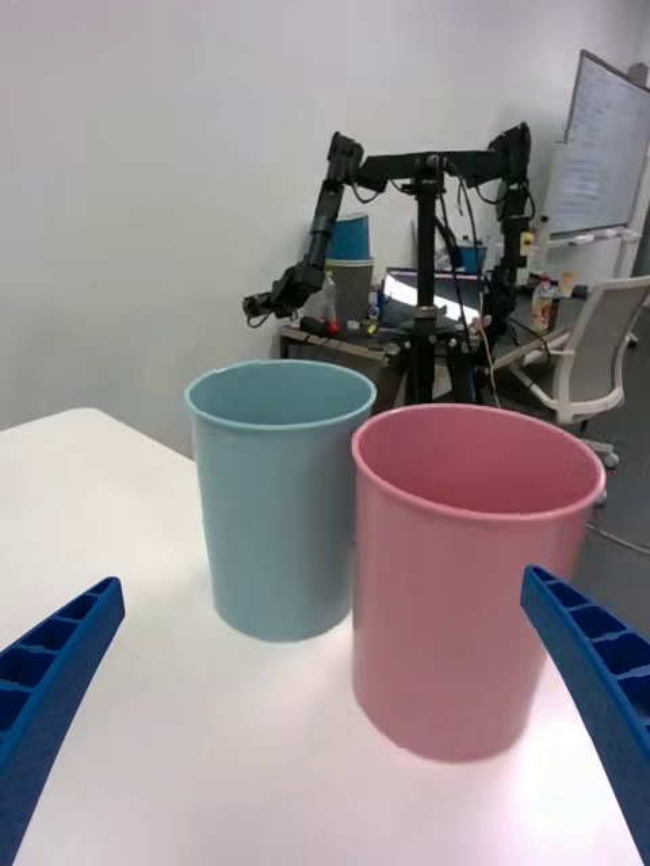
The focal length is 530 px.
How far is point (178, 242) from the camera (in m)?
1.623
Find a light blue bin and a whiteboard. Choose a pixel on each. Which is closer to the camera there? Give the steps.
Light blue bin: pixel (276, 470), depth ≈ 41.1 cm
Whiteboard: pixel (599, 167), depth ≈ 330.2 cm
Comparison: 41.1 < 330.2
Closer: light blue bin
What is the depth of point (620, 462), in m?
2.608
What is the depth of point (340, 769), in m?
0.384
